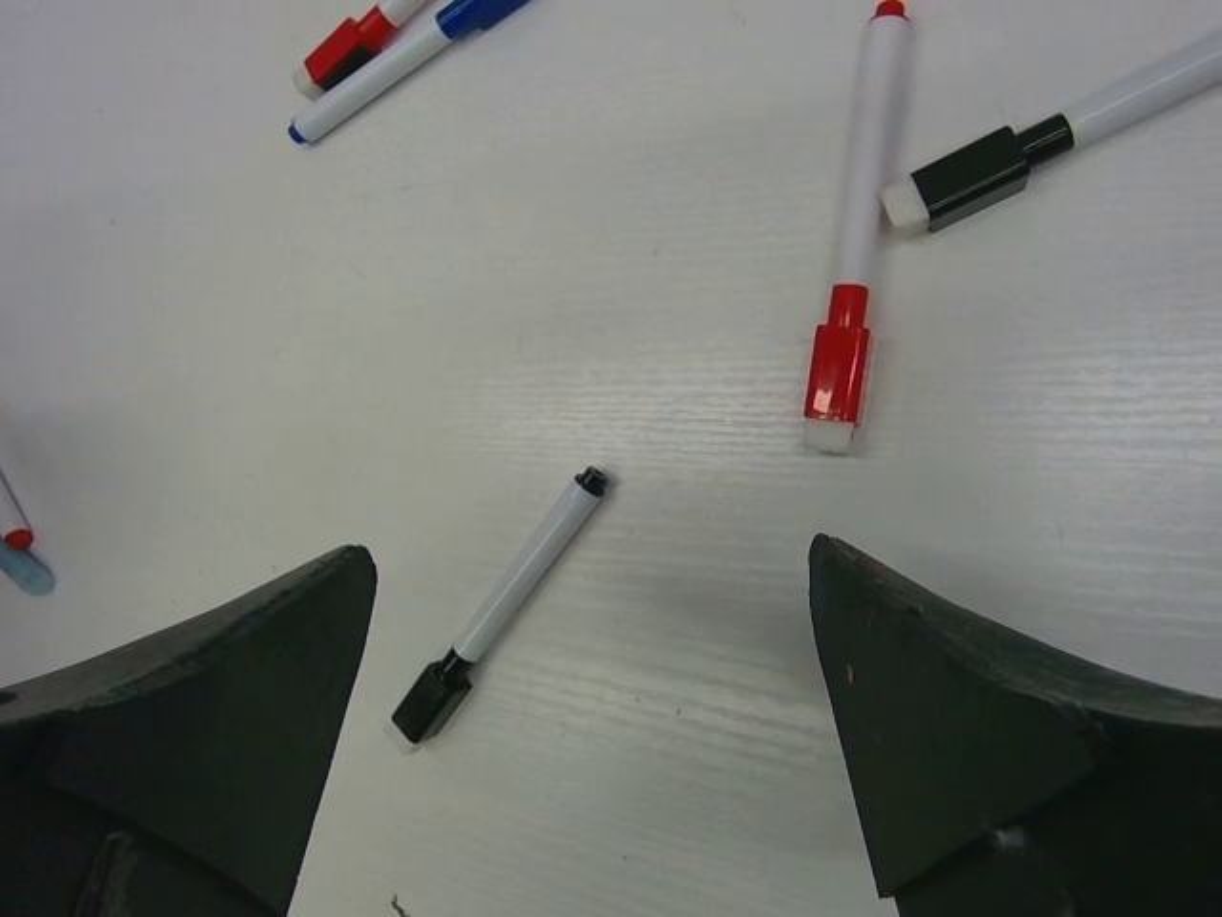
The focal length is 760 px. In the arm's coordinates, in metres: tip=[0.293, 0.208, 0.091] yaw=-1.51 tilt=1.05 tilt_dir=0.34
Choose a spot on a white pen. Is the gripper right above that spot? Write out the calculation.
White pen: at (440, 692)
Where the gripper would land: (699, 557)
Error right in the picture ≈ -0.082 m
Error up in the picture ≈ -0.040 m
Picture right, in the arm's axes = (cos(yaw), sin(yaw)) = (cos(-1.51), sin(-1.51)) = (0.061, -0.998)
Picture up, in the arm's axes = (-sin(yaw), cos(yaw)) = (0.998, 0.061)
Move = error right × picture right + error up × picture up = -0.082 × (0.061, -0.998) + (-0.040) × (0.998, 0.061) = (-0.045, 0.079) m
Goal = tip + move = (0.293, 0.208) + (-0.045, 0.079) = (0.248, 0.287) m
Distance to move = √((-0.045)² + 0.079²) = 0.091 m
Lined up (within 0.02 m)? 0.091 ≥ 0.02, so no
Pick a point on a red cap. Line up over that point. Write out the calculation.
Red cap: at (842, 342)
Where the gripper would land: (699, 557)
Error right in the picture ≈ 0.042 m
Error up in the picture ≈ 0.051 m
Picture right, in the arm's axes = (cos(yaw), sin(yaw)) = (cos(-1.51), sin(-1.51)) = (0.061, -0.998)
Picture up, in the arm's axes = (-sin(yaw), cos(yaw)) = (0.998, 0.061)
Move = error right × picture right + error up × picture up = 0.042 × (0.061, -0.998) + 0.051 × (0.998, 0.061) = (0.053, -0.039) m
Goal = tip + move = (0.293, 0.208) + (0.053, -0.039) = (0.346, 0.169) m
Distance to move = √(0.053² + (-0.039)²) = 0.066 m
Lined up already (within 0.02 m)? 0.066 ≥ 0.02, so no
